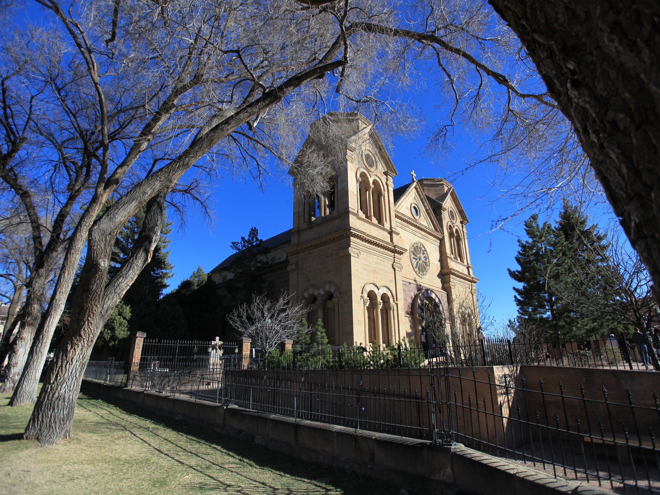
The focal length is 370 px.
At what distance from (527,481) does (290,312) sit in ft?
47.5

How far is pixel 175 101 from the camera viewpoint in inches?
340

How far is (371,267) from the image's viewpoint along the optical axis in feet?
60.3

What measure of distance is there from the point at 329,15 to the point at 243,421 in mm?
8861

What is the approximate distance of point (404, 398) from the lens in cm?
602

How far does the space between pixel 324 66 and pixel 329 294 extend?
1177cm

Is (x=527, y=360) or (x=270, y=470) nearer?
(x=270, y=470)

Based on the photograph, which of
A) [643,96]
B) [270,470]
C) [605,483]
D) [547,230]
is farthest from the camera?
[547,230]

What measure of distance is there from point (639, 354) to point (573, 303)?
213cm

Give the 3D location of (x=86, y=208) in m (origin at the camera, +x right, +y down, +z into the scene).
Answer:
(-5.44, -0.87, 8.45)

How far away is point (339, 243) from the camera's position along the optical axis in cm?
1787

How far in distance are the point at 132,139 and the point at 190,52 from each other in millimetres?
3785

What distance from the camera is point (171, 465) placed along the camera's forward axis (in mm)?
5688

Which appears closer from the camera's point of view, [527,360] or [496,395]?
[496,395]

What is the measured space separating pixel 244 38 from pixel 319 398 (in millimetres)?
7959

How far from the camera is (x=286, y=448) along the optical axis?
22.1 feet

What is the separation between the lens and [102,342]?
21.9 metres

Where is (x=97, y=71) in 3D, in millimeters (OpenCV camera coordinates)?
(-5220, -3948, 8469)

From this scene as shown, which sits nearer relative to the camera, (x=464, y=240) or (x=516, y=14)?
(x=516, y=14)

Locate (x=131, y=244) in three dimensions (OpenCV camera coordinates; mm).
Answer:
(-14035, -203, 26739)

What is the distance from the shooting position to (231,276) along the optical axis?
100 feet

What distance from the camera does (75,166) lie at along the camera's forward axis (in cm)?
1238

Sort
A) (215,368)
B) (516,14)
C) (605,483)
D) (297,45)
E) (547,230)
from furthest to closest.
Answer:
(547,230)
(215,368)
(297,45)
(605,483)
(516,14)
